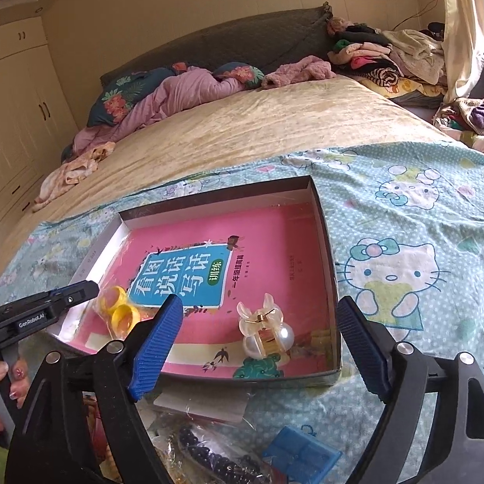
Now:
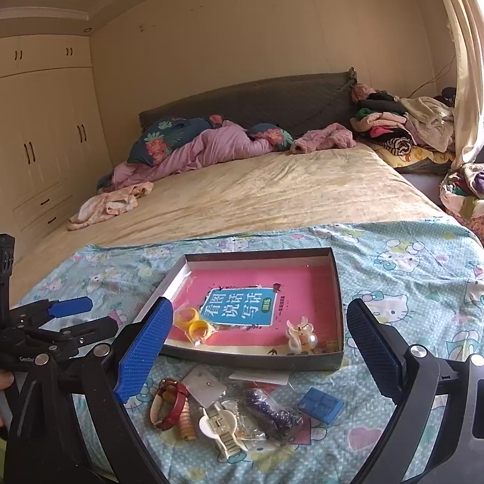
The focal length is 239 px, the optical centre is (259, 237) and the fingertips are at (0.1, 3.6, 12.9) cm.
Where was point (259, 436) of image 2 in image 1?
out of view
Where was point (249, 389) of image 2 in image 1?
[184, 423]
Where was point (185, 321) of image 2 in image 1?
[109, 306]
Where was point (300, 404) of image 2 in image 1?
[265, 457]
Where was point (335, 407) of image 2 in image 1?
[325, 466]
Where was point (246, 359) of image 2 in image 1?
[179, 371]
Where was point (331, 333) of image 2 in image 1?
[319, 316]
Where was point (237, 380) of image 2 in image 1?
[166, 408]
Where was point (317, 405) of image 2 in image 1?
[294, 461]
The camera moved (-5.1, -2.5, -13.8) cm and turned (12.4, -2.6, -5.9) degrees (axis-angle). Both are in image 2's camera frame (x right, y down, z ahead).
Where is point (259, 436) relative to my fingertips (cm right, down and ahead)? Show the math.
Match in image 1: out of view, so can't triangulate
Estimated depth ≈ 18.9 cm
Right of the camera ≈ 0.0 cm
Down from the camera ≈ 21.1 cm
Offset = (right, down, depth) − fingertips = (0.0, 21.1, 18.9) − (0.1, 3.6, 12.9) = (-0.1, 17.5, 6.0) cm
Between the fingers? no
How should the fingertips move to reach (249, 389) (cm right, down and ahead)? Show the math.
Match in image 1: (184, 423)
Lens distortion: too large to triangulate
Estimated depth ≈ 23.5 cm
Right of the camera ≈ -1.2 cm
Down from the camera ≈ 17.4 cm
Offset = (right, down, depth) − fingertips = (-1.2, 17.4, 23.5) − (0.1, 3.6, 12.9) = (-1.3, 13.8, 10.6) cm
Between the fingers? no
